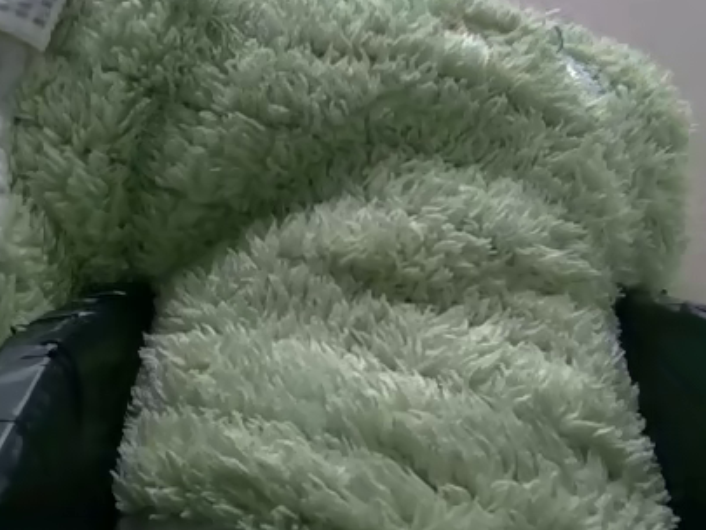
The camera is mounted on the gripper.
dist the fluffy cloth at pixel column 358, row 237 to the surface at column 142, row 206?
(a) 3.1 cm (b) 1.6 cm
a
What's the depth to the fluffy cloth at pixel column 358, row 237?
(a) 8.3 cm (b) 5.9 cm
a
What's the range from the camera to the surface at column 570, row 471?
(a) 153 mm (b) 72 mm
b
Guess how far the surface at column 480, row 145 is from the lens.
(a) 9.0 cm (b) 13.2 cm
a
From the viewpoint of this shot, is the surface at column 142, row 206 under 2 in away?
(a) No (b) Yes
a
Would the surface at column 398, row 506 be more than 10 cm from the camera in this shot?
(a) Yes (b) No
b
